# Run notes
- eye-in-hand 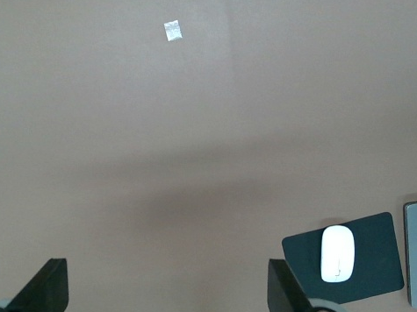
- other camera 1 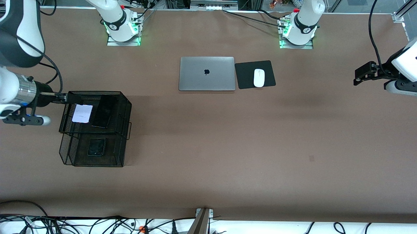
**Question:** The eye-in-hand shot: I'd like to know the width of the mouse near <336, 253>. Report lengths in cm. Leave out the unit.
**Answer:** 5.8

